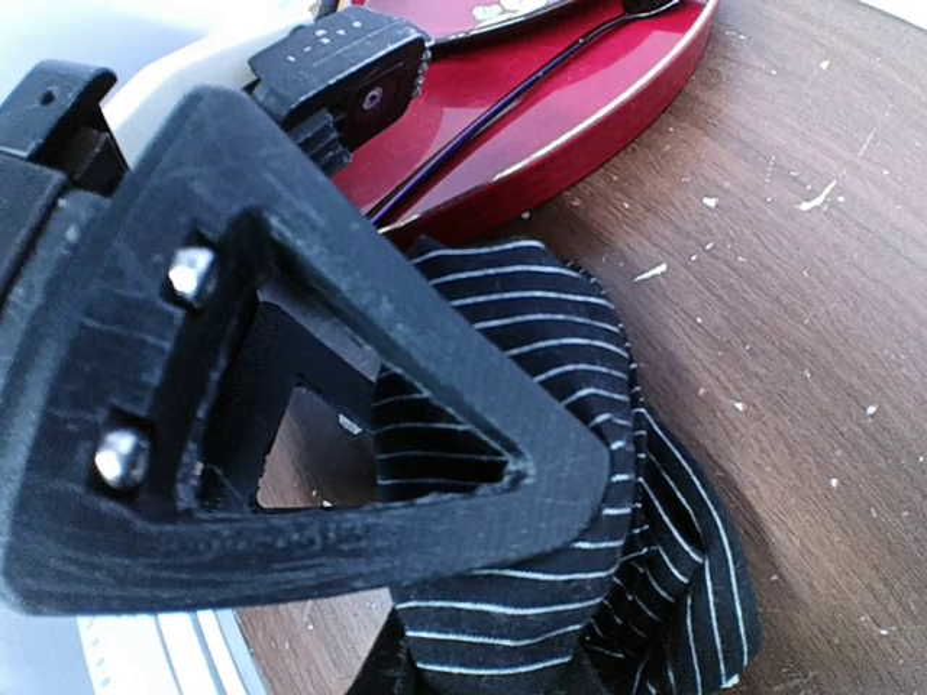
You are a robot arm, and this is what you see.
1. Which way is the fabric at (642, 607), left or right of the gripper jaws?
right
2. How far should the fingers shift up or down, in the wrist frame, to be in line with the fabric (cm)?
0.4 centimeters down
3. What's the camera's distance to the fabric (cm)?
9.5 centimeters
